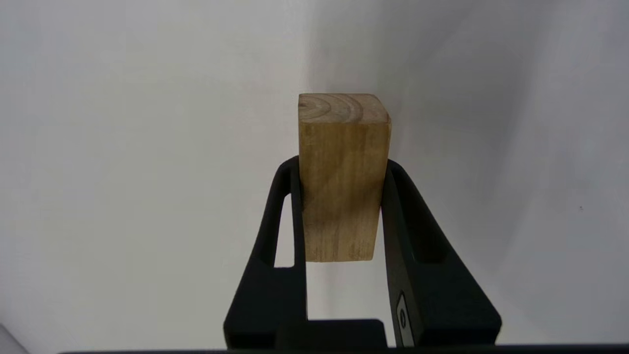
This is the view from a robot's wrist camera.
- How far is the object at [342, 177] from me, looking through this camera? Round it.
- Approximately 0.11m
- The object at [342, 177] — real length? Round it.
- Approximately 0.06m
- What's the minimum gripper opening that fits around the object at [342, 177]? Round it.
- Approximately 0.03m
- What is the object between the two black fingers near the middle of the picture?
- It is a rectangular block of wood.
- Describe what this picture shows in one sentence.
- A black gripper holds a rectangular wooden block between its two fingers, above a plain pale surface.
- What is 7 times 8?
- 7 times 8 is 56.
